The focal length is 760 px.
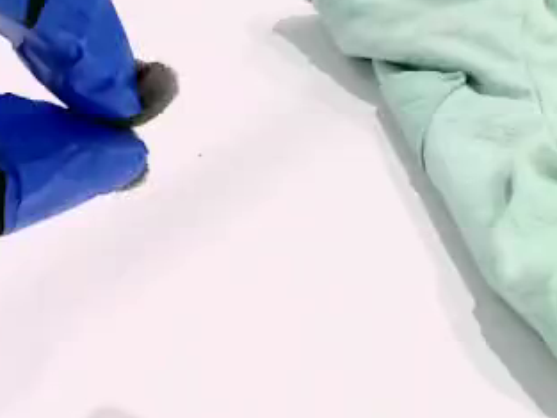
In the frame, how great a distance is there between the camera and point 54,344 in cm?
17.2

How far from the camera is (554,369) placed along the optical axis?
0.14 m

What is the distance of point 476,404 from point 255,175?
0.10 m

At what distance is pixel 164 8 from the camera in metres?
0.37

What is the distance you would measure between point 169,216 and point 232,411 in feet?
0.25

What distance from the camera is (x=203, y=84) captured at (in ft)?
0.92

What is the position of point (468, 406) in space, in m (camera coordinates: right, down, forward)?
(0.032, 0.037, 0.141)

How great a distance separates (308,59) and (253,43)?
0.113ft

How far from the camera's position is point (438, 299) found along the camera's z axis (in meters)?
0.16

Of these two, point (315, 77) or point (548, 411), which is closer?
point (548, 411)

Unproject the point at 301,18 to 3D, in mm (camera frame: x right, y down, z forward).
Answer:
(10, -89, 319)

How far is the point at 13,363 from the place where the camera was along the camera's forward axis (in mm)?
169

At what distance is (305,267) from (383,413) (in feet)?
0.15

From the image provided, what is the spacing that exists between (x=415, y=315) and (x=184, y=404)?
0.165 ft

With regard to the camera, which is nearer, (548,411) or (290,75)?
(548,411)

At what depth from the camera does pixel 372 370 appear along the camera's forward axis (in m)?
0.15

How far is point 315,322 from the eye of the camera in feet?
0.54

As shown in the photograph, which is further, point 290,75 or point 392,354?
point 290,75

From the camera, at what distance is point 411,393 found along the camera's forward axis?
0.476 ft

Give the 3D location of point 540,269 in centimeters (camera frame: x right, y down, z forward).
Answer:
(4.8, 1.2, 15.1)

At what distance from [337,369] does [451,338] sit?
0.02 meters
